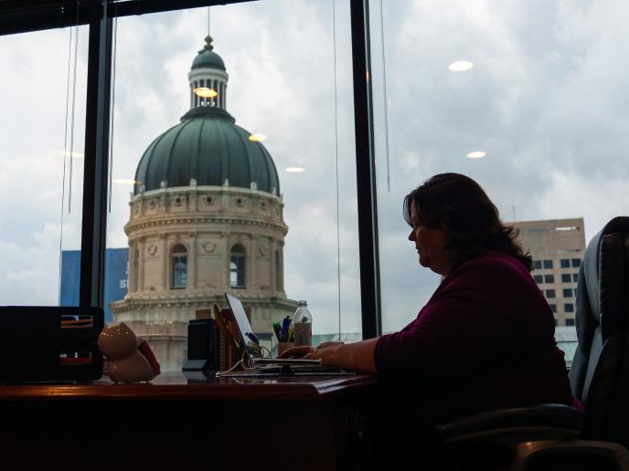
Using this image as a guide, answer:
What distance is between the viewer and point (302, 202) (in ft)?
12.9

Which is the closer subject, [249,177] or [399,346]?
[399,346]

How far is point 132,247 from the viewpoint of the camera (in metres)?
4.06

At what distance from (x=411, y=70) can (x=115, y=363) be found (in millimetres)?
2638

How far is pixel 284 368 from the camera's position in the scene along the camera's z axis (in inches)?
67.7

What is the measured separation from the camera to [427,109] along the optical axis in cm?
365

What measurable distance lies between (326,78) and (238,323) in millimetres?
1901

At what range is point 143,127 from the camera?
415 cm

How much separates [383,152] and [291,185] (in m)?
0.59

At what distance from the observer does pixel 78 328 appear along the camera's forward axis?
1.59 meters

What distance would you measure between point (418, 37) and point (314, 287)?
4.46 ft

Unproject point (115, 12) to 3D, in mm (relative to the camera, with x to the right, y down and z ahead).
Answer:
(-1114, -1254, 4073)

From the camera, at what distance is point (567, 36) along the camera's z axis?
3.58 meters

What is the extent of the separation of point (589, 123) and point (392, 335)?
225cm

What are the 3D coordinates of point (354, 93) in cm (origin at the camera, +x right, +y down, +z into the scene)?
(20, -70, 367)

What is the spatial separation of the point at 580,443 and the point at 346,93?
2.53 meters

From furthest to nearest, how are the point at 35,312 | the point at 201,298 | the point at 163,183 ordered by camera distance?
1. the point at 201,298
2. the point at 163,183
3. the point at 35,312

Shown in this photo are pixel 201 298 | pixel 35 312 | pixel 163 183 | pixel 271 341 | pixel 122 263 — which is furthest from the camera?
pixel 201 298

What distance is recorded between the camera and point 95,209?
3850 millimetres

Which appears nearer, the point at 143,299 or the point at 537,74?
the point at 537,74

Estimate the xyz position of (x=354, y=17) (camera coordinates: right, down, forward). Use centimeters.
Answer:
(20, -109, 370)

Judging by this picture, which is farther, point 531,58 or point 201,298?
point 201,298

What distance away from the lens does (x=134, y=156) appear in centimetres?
408
